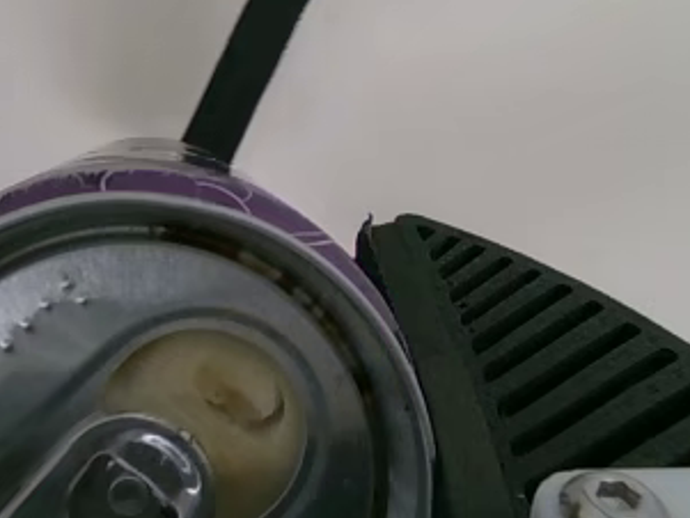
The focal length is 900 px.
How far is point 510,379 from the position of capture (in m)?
0.090

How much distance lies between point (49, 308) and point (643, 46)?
292 millimetres

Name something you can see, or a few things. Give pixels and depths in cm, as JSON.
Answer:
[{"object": "can", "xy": [122, 464], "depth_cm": 8.0}]

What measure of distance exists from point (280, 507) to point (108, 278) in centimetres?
2.6

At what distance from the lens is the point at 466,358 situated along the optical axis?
0.093m

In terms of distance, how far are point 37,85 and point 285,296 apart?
0.730ft

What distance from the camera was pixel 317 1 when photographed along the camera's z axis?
29.8 cm

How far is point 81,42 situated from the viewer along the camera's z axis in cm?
28.0

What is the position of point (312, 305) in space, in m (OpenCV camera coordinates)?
(-0.003, 0.004, 0.086)

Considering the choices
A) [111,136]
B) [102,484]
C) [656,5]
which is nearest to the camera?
[102,484]

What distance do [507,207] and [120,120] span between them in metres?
0.137

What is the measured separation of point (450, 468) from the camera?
3.14 inches

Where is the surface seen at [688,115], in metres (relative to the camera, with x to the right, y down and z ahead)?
(0.122, -0.052, 0.338)

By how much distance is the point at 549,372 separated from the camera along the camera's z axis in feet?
0.297

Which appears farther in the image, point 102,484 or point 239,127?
point 239,127

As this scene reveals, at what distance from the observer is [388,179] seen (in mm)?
312

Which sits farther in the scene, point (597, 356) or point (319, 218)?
point (319, 218)

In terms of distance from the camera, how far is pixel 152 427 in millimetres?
80
